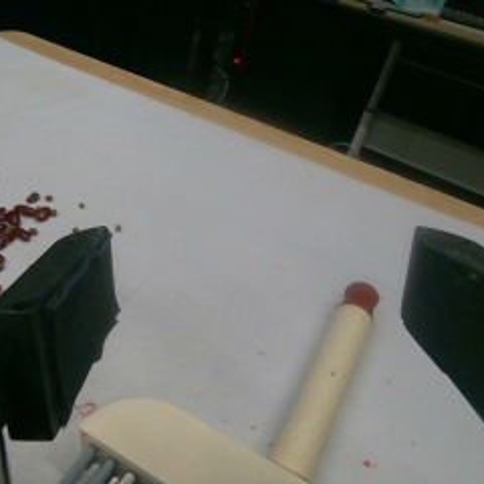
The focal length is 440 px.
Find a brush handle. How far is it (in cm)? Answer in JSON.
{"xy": [305, 434], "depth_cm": 20.1}
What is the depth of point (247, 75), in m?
1.975
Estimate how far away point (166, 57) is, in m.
1.652
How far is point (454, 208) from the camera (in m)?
0.475
